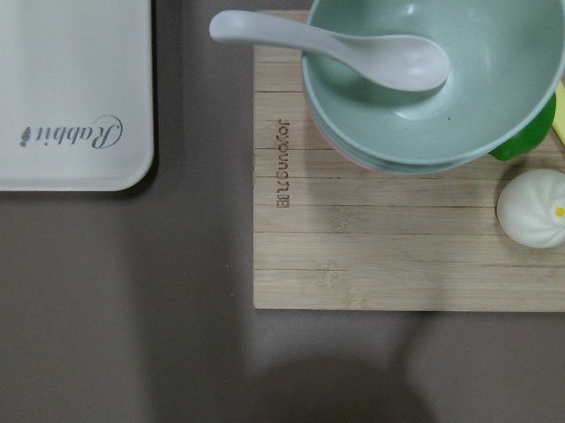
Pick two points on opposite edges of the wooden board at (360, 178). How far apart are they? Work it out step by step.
Physical size ≈ 20.7 cm
Opposite edges: (253, 178), (511, 178)
Size in the image = 511 - 253 = 258 px
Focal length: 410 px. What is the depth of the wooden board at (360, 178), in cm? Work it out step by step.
Depth = focal length · physical size / size in the image = 410 · 20.7 / 258 = 32.9 cm
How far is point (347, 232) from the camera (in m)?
0.33
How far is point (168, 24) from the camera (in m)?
0.34
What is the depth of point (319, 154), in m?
0.33
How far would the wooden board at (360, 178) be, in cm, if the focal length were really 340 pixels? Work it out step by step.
Depth = focal length · physical size / size in the image = 340 · 20.7 / 258 = 27.3 cm
